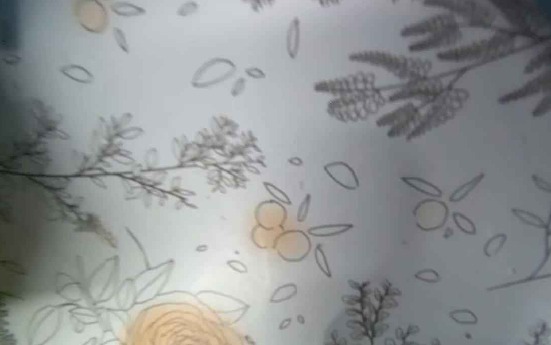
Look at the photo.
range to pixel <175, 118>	0.090 m
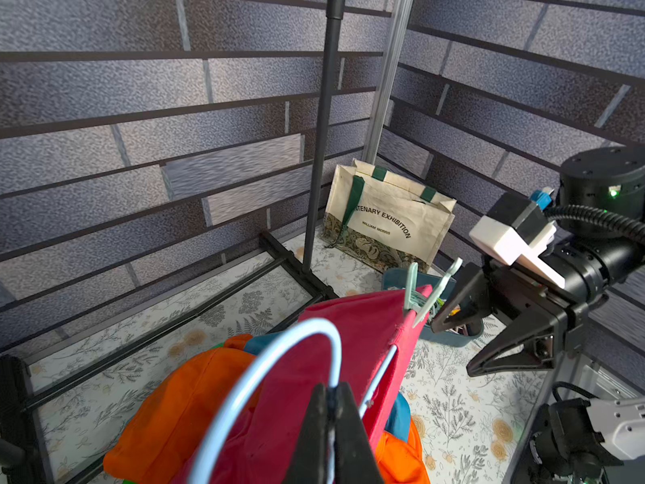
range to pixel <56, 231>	0.481 m
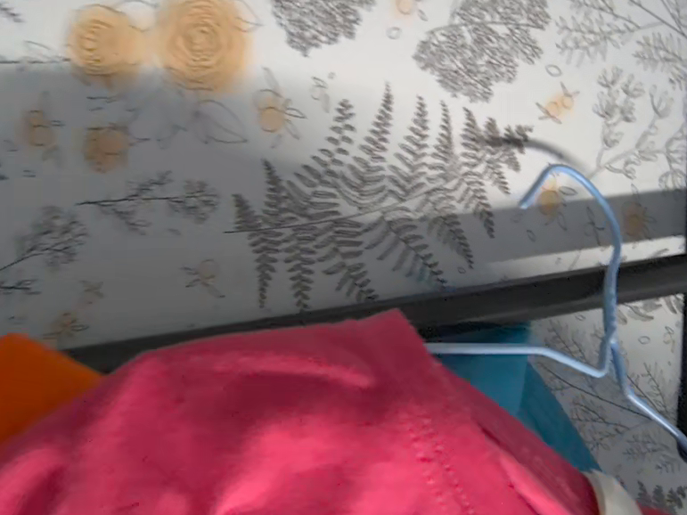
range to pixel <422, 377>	0.192 m
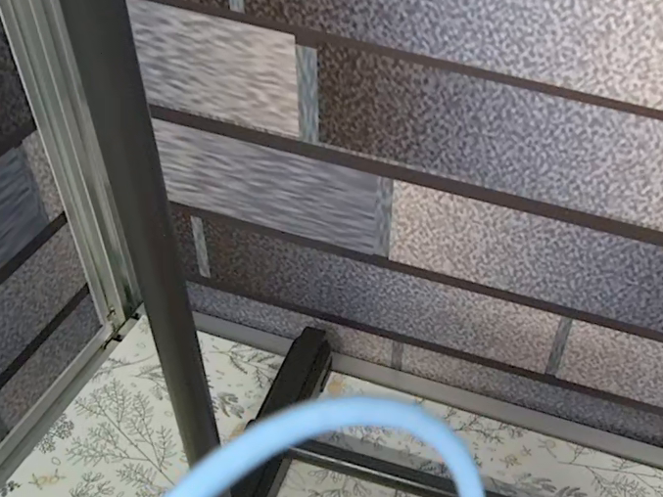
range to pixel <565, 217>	0.499 m
